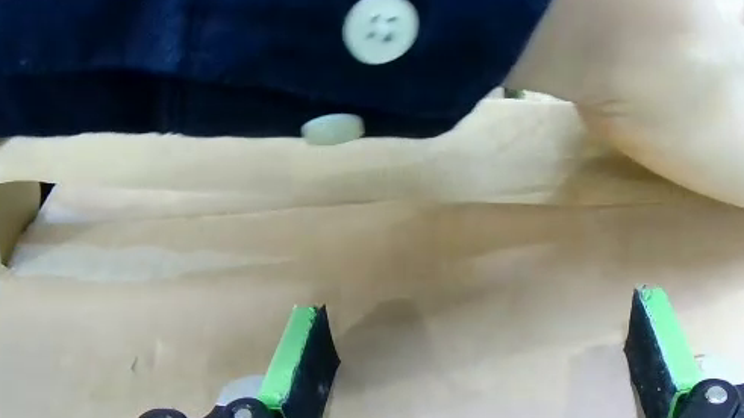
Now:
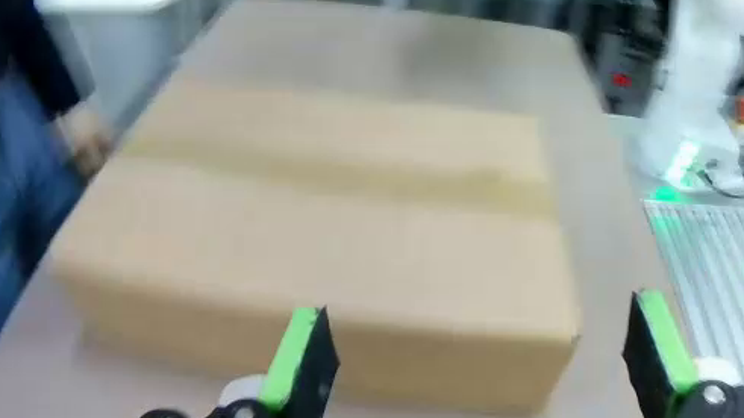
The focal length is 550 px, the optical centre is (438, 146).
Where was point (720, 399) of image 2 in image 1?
on the gripper
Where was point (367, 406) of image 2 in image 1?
out of view
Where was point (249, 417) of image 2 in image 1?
on the gripper
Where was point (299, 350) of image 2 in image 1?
on the gripper
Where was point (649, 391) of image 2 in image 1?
on the gripper
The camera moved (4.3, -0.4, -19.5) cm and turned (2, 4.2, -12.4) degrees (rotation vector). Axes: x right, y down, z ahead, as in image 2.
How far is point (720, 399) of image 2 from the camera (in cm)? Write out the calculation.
Same point in image 1: it moves with the camera, so can't triangulate
Depth by eye ≈ 8.7 cm
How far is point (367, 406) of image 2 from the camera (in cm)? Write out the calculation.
Same point in image 1: out of view, so can't triangulate
Depth by eye ≈ 35.6 cm
